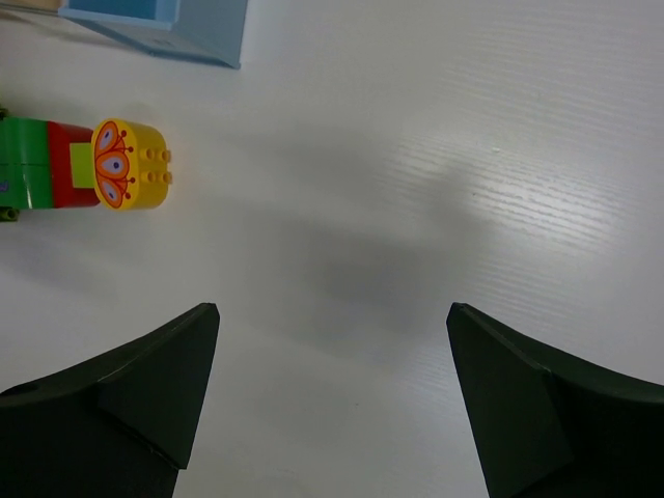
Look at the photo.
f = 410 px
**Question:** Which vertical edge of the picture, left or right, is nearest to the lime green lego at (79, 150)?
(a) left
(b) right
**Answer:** (a) left

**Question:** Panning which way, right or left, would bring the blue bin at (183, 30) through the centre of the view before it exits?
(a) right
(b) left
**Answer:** (b) left

